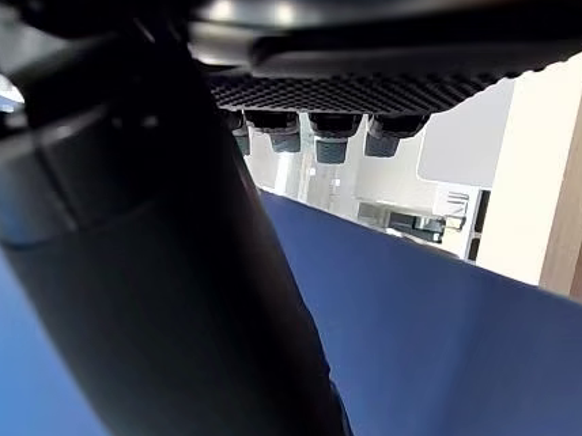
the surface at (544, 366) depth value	6 inches
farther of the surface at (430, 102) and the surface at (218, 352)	the surface at (430, 102)
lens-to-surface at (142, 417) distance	2 inches
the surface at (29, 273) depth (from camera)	2 inches
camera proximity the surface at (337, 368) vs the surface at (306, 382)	the surface at (306, 382)
